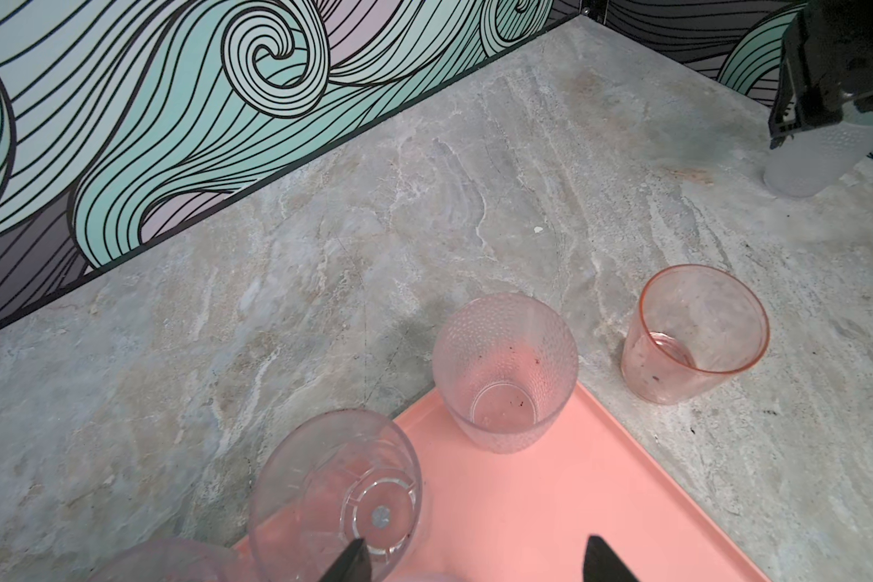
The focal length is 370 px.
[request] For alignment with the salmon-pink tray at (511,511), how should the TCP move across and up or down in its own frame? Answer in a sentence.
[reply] The alignment correction needed for the salmon-pink tray at (511,511) in gripper coordinates is 0.023 m to the right and 0.127 m down.
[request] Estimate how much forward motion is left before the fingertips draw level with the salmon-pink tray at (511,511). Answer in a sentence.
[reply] The forward offset of the salmon-pink tray from the gripper's fingertips along the tool axis is 0.114 m.
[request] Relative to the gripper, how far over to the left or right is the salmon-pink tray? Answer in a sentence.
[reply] The lateral shift required before the jaws line up with the salmon-pink tray is 0.023 m to the right.
